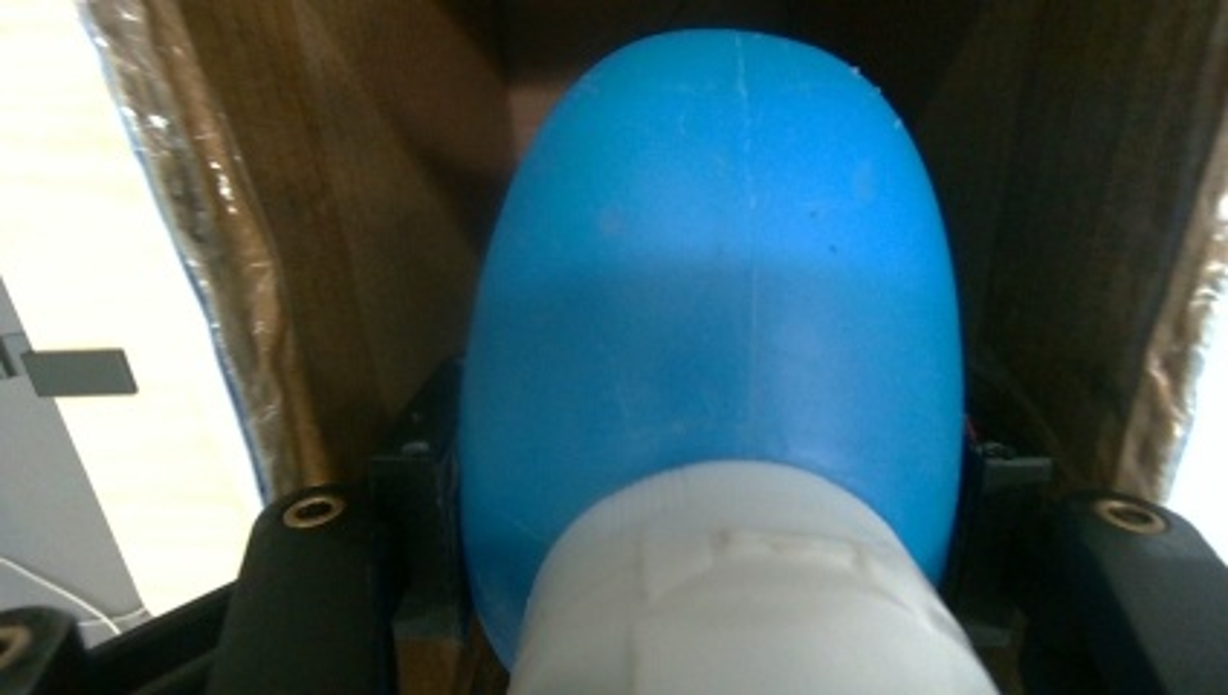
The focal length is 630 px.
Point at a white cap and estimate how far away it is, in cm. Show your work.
Pixel: (731, 583)
Endpoints: (537, 577), (922, 577)
Size in pixels = 922 - 537 = 385 px
Real size ≈ 3.4 cm
Depth = focal length · real size / size in pixels = 630 · 3.4 / 385 = 5.6 cm
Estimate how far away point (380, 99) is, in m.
0.083
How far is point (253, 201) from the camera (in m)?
0.052
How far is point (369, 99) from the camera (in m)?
0.079
